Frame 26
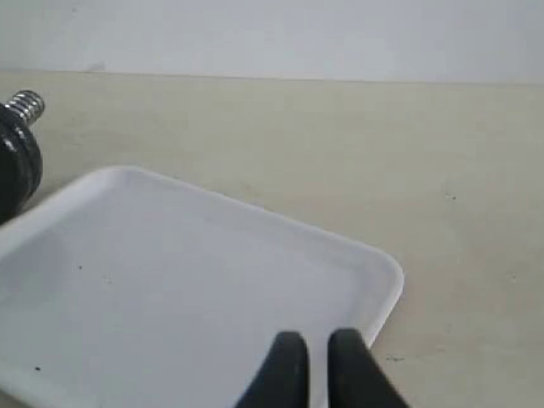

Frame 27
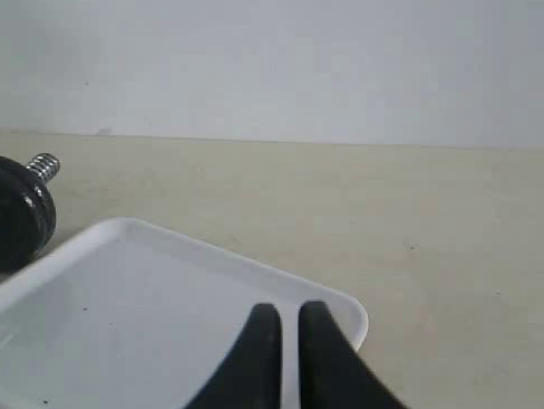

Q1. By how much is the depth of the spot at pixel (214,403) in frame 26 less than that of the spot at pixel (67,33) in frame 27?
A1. 30.8 cm.

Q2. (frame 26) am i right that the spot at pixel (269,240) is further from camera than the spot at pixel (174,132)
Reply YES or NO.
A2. NO.

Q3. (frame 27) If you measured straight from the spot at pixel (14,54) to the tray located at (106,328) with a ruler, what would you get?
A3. 40.2 cm.

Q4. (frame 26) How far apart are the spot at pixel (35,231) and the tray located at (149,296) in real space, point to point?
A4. 11.0 cm.

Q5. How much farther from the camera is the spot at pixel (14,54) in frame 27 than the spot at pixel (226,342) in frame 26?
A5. 29.2 cm.

